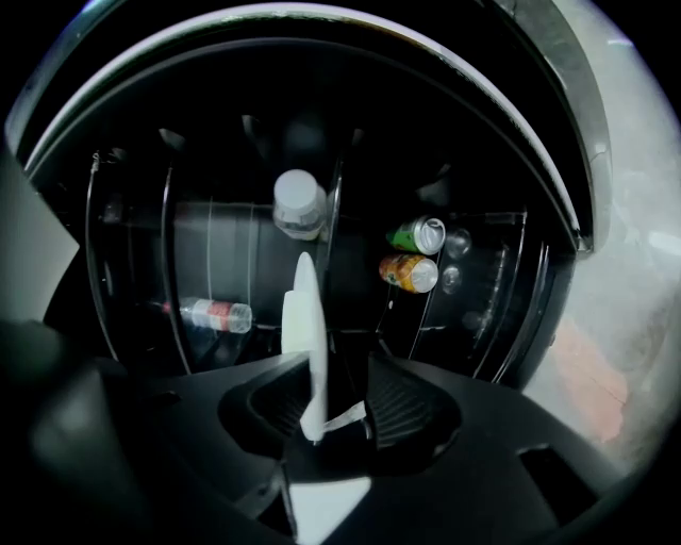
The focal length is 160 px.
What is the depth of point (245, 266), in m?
0.324
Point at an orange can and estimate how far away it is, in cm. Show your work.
Pixel: (408, 271)
Edge pixels: (408, 254), (408, 292)
Span in pixels = 292 − 254 = 38 px
Physical span ≈ 5.8 cm
Depth = focal length × physical span ÷ span in pixels = 160 × 5.8 ÷ 38 = 24.4 cm
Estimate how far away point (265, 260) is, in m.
0.327
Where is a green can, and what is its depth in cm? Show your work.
Pixel: (416, 235)
Edge pixels: (413, 252), (419, 217)
Span in pixels = √((419 − 413)² + (252 − 217)²) = 36 px
Physical span ≈ 5.2 cm
Depth = focal length × physical span ÷ span in pixels = 160 × 5.2 ÷ 36 = 23.1 cm
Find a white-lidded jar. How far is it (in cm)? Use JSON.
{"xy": [298, 202], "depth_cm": 13.3}
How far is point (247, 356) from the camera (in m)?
0.272
